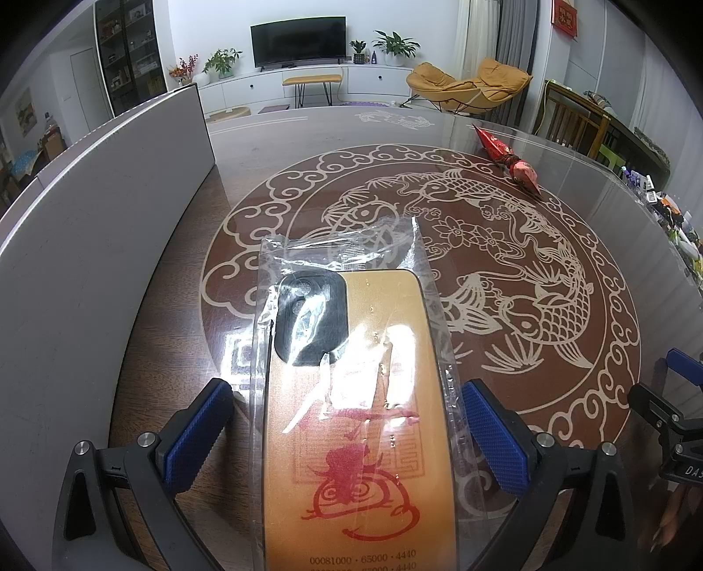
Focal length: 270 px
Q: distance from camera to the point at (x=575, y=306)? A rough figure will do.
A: 14 centimeters.
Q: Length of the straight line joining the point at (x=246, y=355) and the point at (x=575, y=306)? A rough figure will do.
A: 21 centimeters.
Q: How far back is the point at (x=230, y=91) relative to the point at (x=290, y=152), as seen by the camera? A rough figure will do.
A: 163 centimeters.
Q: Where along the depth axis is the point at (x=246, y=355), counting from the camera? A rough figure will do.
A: 12 centimeters.
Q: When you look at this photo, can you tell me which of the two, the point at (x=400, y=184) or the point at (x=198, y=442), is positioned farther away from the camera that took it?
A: The point at (x=400, y=184).
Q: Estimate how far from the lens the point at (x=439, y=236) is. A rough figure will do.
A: 17 centimeters.
